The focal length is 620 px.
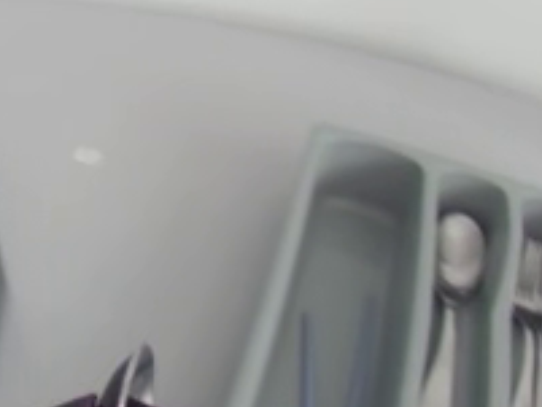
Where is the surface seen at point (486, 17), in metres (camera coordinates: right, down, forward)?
(0.241, -0.198, 0.615)

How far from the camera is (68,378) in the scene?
326 millimetres

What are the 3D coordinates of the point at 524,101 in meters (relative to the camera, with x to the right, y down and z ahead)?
(0.288, -0.114, 0.640)

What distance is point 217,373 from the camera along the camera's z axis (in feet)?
1.135

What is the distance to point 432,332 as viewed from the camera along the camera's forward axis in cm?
38.5

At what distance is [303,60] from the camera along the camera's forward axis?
62.2 centimetres

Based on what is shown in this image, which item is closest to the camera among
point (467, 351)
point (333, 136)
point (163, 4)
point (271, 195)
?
point (467, 351)

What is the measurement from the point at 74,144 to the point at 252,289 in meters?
0.198

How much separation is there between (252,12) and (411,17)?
0.176 metres

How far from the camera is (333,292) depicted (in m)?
0.402

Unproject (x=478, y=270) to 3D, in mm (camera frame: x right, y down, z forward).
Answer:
(148, 44, 414)

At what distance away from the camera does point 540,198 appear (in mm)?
418

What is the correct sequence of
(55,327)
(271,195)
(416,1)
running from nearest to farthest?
(55,327) < (271,195) < (416,1)

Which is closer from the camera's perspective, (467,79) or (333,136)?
(333,136)

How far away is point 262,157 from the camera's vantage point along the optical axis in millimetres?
497

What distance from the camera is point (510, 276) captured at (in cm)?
38.2

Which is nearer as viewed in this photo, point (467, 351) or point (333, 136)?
point (467, 351)

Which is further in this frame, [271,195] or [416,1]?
[416,1]

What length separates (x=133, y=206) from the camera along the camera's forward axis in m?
0.436

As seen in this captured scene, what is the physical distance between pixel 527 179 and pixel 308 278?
0.259 metres

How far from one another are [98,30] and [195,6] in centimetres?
11.6

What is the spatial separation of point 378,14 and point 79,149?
0.358 m

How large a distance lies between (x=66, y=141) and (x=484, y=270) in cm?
33.8
